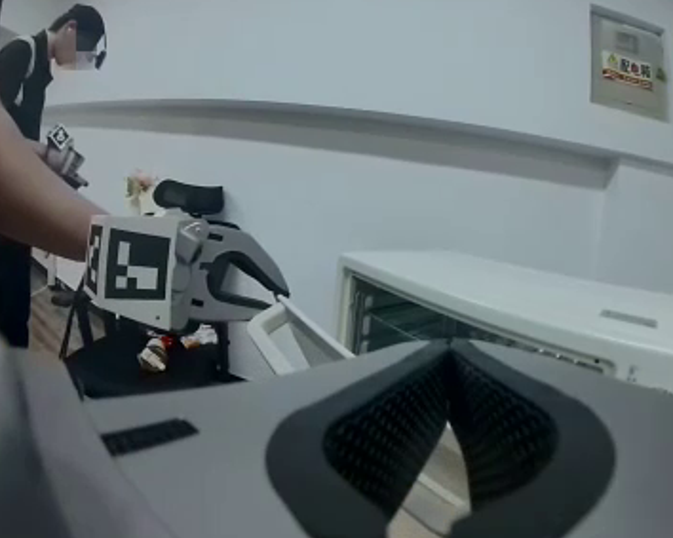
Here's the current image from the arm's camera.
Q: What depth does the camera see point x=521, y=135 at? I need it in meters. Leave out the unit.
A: 0.890
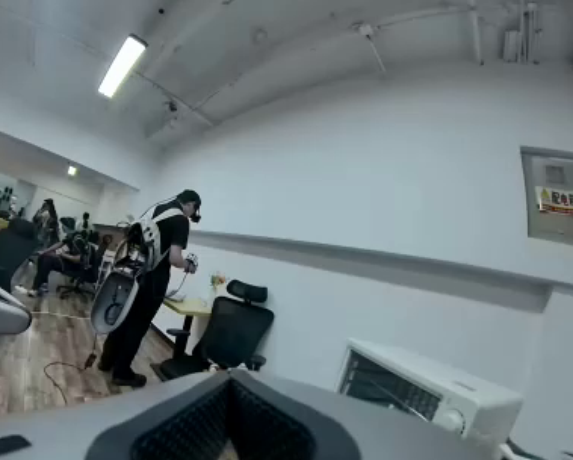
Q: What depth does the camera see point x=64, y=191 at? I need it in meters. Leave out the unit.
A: 3.770
